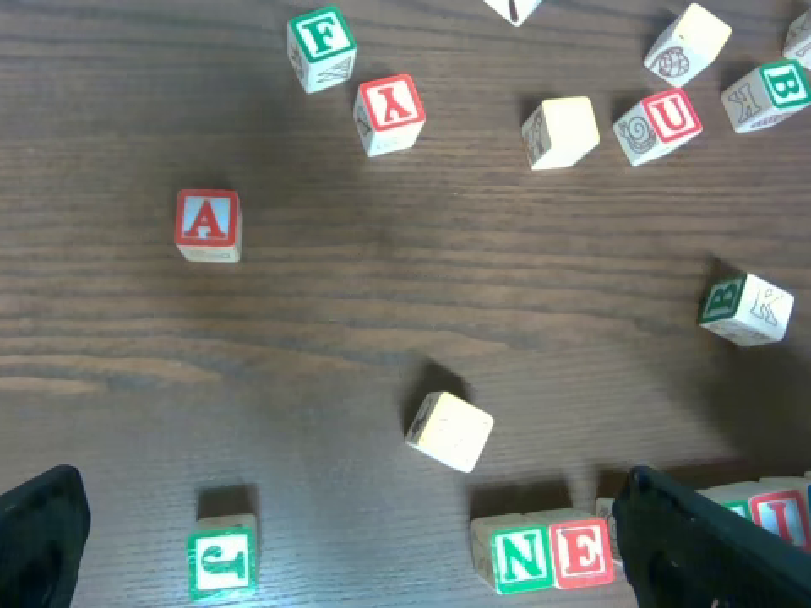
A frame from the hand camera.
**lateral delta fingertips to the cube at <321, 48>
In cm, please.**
1.3 cm left, roughly.

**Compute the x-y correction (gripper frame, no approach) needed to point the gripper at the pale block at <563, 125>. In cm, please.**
It's 12.3 cm right and 2.7 cm up.

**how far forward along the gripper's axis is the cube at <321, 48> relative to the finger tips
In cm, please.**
26.2 cm from the fingertips.

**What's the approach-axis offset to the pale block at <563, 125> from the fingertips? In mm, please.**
Something like 251 mm.

